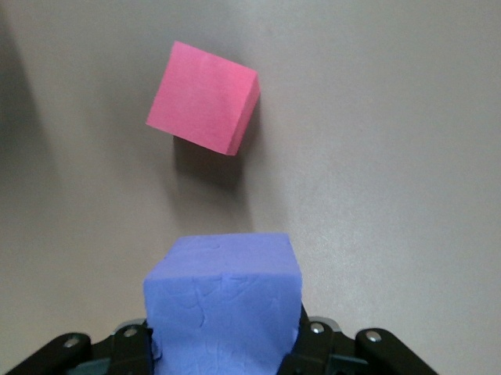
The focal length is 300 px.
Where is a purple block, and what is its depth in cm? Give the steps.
Position in the image: (223, 292)
Endpoints: (145, 304), (300, 304)
Size in the image = 300 - 145 = 155 px
Physical size ≈ 6.1 cm
Distance = focal length × physical size / size in the image = 300 × 6.1 / 155 = 11.8 cm
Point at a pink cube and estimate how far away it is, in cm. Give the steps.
Position in the image: (204, 103)
Endpoints: (189, 140), (220, 58)
Size in the image = √((220 - 189)² + (140 - 58)²) = 88 px
Physical size ≈ 5.8 cm
Distance = focal length × physical size / size in the image = 300 × 5.8 / 88 = 19.8 cm
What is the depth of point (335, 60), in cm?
24.9
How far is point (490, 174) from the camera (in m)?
0.251
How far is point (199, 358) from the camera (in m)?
0.119
